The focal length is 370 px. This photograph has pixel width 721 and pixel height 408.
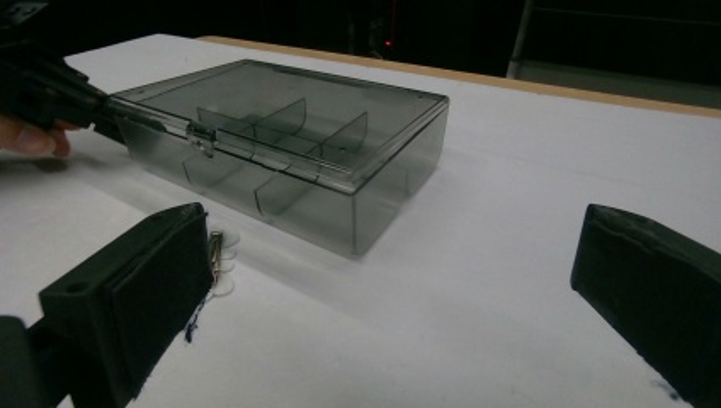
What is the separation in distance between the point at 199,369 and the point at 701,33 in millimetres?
1688

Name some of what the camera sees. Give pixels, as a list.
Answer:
- box [281,145]
- clip [216,252]

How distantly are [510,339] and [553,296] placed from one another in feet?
0.11

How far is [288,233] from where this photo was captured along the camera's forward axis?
0.680 ft

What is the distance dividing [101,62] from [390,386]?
1.784 ft

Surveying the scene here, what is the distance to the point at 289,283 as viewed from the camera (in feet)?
0.58

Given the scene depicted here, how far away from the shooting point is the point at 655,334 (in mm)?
69

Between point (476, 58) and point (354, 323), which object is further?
point (476, 58)

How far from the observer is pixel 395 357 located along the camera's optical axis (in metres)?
0.15

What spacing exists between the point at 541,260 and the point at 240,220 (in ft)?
0.55

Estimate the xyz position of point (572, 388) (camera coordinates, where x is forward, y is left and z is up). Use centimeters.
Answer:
(13.5, -7.9, -6.8)

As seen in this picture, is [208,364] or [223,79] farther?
[223,79]

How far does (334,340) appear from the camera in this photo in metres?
0.15

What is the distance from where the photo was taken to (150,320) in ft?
0.22

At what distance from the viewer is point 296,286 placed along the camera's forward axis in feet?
0.58

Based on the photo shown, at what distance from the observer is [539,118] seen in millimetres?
333

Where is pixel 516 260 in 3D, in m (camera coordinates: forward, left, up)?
(0.190, -0.081, -0.029)

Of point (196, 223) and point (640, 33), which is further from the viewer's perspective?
point (640, 33)
